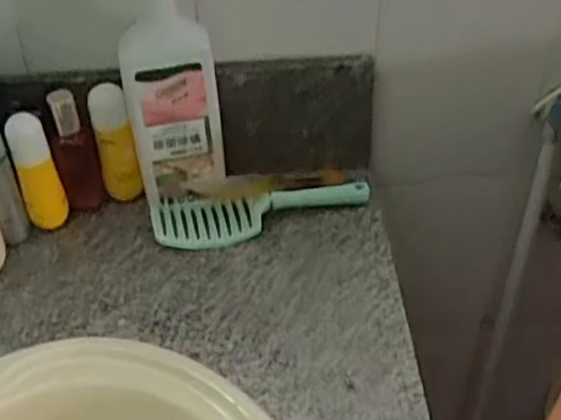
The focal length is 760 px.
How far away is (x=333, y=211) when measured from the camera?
886mm

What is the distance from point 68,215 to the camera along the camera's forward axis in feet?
2.855

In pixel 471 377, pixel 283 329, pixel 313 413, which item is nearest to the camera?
pixel 313 413

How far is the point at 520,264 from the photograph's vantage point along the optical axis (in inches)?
44.05

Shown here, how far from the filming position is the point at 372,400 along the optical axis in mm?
698

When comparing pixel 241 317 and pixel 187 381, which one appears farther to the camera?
pixel 241 317

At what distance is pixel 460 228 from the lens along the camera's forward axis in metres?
1.092

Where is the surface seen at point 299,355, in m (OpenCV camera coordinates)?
(0.018, 0.140, 0.732)

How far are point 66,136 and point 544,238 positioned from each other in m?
0.650

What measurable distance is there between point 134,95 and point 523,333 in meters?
0.781

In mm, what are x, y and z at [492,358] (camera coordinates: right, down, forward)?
(352, 247, 1272)

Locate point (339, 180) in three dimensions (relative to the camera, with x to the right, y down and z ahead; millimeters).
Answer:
(72, -37, 931)

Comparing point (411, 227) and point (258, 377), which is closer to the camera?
point (258, 377)

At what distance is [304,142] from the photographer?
995 mm

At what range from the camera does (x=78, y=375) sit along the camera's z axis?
712mm

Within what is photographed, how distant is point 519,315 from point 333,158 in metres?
0.407

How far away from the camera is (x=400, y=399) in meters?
0.699

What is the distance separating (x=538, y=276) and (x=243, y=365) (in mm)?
584

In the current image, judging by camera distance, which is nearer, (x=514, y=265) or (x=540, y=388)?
(x=514, y=265)

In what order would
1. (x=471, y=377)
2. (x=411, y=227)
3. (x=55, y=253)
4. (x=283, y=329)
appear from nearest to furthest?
(x=283, y=329), (x=55, y=253), (x=411, y=227), (x=471, y=377)

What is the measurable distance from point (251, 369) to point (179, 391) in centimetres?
7.3

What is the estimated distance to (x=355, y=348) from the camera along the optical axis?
2.417ft

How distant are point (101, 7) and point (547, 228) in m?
0.652
